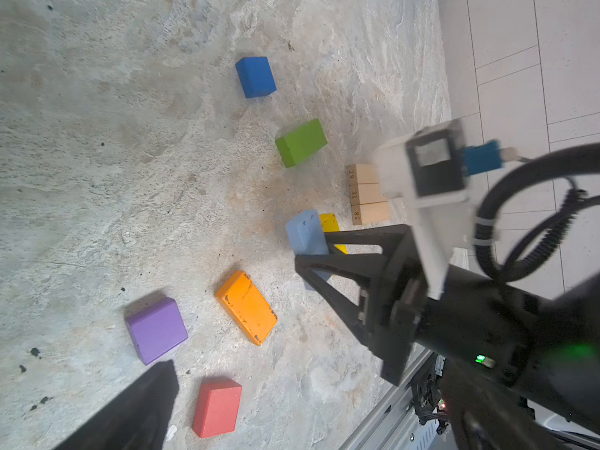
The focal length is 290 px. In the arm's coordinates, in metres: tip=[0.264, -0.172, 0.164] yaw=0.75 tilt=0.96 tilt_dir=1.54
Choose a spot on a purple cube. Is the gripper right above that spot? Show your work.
Purple cube: pixel (157, 330)
Going straight down, the gripper lands at: (157, 319)
Error right in the image: about 0.001 m
Error up in the image: about -0.008 m
Image right, in the arm's axes = (cos(yaw), sin(yaw)) = (cos(0.75), sin(0.75)) = (0.732, 0.682)
Image up, in the arm's axes = (-sin(yaw), cos(yaw)) = (-0.682, 0.732)
Move = error right * image right + error up * image up = 0.001 * (0.732, 0.682) + (-0.008) * (-0.682, 0.732) = (0.006, -0.005) m
New position = tip + move = (0.264, -0.172) + (0.006, -0.005) = (0.270, -0.177) m
Distance to move = sqrt(0.006^2 + (-0.005)^2) = 0.008 m
Lined up (within 0.02 m)? 0.008 < 0.02, so yes
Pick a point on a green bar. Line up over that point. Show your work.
Green bar: pixel (297, 145)
Going straight down, the gripper lands at: (157, 319)
Error right in the image: about 0.122 m
Error up in the image: about 0.145 m
Image right, in the arm's axes = (cos(yaw), sin(yaw)) = (cos(0.75), sin(0.75)) = (0.732, 0.682)
Image up, in the arm's axes = (-sin(yaw), cos(yaw)) = (-0.682, 0.732)
Move = error right * image right + error up * image up = 0.122 * (0.732, 0.682) + 0.145 * (-0.682, 0.732) = (-0.010, 0.189) m
New position = tip + move = (0.264, -0.172) + (-0.010, 0.189) = (0.254, 0.017) m
Distance to move = sqrt((-0.010)^2 + 0.189^2) = 0.189 m
Lined up already (within 0.02 m)? 0.189 >= 0.02, so no
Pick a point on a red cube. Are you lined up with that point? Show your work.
Red cube: pixel (220, 393)
Going straight down, the gripper lands at: (157, 319)
Error right in the image: about 0.051 m
Error up in the image: about -0.058 m
Image right, in the arm's axes = (cos(yaw), sin(yaw)) = (cos(0.75), sin(0.75)) = (0.732, 0.682)
Image up, in the arm's axes = (-sin(yaw), cos(yaw)) = (-0.682, 0.732)
Move = error right * image right + error up * image up = 0.051 * (0.732, 0.682) + (-0.058) * (-0.682, 0.732) = (0.077, -0.008) m
New position = tip + move = (0.264, -0.172) + (0.077, -0.008) = (0.341, -0.180) m
Distance to move = sqrt(0.077^2 + (-0.008)^2) = 0.077 m
Lined up (within 0.02 m)? 0.077 >= 0.02, so no
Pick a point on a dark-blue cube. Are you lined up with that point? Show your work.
Dark-blue cube: pixel (257, 81)
Going straight down, the gripper lands at: (157, 319)
Error right in the image: about 0.071 m
Error up in the image: about 0.191 m
Image right, in the arm's axes = (cos(yaw), sin(yaw)) = (cos(0.75), sin(0.75)) = (0.732, 0.682)
Image up, in the arm's axes = (-sin(yaw), cos(yaw)) = (-0.682, 0.732)
Move = error right * image right + error up * image up = 0.071 * (0.732, 0.682) + 0.191 * (-0.682, 0.732) = (-0.078, 0.188) m
New position = tip + move = (0.264, -0.172) + (-0.078, 0.188) = (0.186, 0.016) m
Distance to move = sqrt((-0.078)^2 + 0.188^2) = 0.204 m
Lined up (within 0.02 m)? 0.204 >= 0.02, so no
